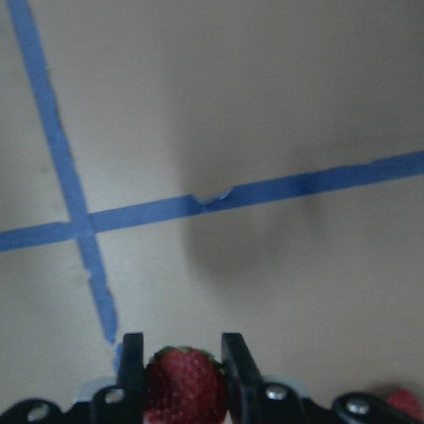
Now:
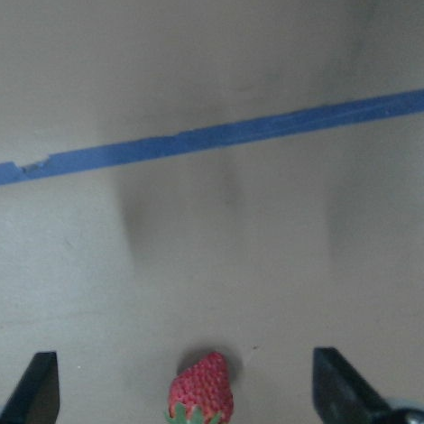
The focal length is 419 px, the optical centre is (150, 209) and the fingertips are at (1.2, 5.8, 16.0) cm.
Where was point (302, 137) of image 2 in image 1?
out of view
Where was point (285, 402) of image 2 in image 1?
out of view
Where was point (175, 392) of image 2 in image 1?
out of view
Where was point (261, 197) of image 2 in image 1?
out of view
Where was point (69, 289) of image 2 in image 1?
[247, 319]
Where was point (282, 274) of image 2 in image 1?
out of view
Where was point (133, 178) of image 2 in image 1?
[321, 208]
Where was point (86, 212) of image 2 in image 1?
[269, 243]
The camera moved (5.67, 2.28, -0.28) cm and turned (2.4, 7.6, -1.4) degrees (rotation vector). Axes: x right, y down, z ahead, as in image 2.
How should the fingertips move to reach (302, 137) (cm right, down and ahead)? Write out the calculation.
Match in image 1: out of view, so can't triangulate
Estimated depth ≈ 18.5 cm
Right of the camera = (x − centre x) × depth / focal length = (302 − 150) × 18.5 / 419 = 6.7 cm
Down from the camera = (y − centre y) × depth / focal length = (137 − 209) × 18.5 / 419 = -3.2 cm
Offset = (right, down, depth) − fingertips = (6.7, -3.2, 18.5) − (1.2, 5.8, 16.0) = (5.5, -9.0, 2.5) cm
Is that point where the fingertips would close? no
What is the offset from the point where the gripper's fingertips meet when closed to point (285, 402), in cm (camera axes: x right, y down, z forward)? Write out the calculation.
Match in image 1: out of view, so can't triangulate
Estimated depth ≈ 22.0 cm
Right of the camera = (x − centre x) × depth / focal length = (285 − 150) × 22.0 / 419 = 7.1 cm
Down from the camera = (y − centre y) × depth / focal length = (402 − 209) × 22.0 / 419 = 10.1 cm
Offset = (right, down, depth) − fingertips = (7.1, 10.1, 22.0) − (1.2, 5.8, 16.0) = (5.9, 4.3, 6.0) cm
Is that point where the fingertips would close? no
